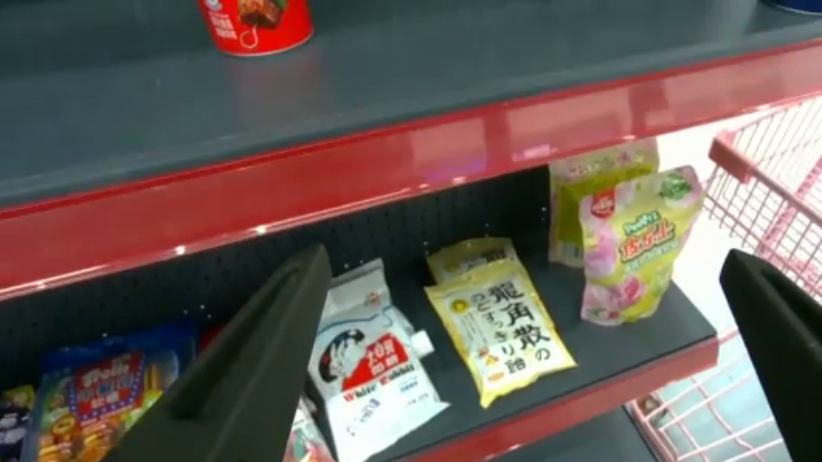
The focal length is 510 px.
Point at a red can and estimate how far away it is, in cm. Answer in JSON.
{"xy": [259, 28], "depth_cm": 32.6}
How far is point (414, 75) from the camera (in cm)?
30.6
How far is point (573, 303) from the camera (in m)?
0.722
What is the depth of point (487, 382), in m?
0.620
